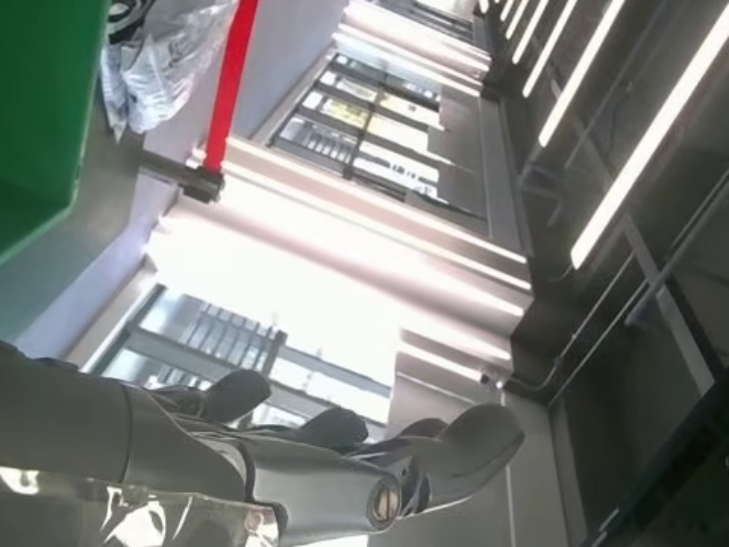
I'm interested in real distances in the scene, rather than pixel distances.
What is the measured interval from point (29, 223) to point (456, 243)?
3376 millimetres

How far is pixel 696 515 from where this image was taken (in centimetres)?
100.9

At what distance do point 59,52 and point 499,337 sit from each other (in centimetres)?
333.8

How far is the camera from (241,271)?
11.757ft

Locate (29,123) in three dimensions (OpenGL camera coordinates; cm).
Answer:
(-36.5, 16.4, -69.0)

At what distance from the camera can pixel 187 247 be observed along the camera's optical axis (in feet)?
11.490

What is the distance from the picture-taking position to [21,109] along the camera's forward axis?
683 mm

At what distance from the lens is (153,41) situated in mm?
861

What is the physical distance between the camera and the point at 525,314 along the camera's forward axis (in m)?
3.684

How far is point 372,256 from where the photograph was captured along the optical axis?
3657mm

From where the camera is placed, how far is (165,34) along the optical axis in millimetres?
873

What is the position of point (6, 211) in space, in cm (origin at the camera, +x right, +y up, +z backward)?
(-38.7, 6.7, -68.6)

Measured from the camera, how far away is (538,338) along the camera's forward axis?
373.6 centimetres

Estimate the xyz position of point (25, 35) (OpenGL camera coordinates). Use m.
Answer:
(-0.348, 0.244, -0.646)
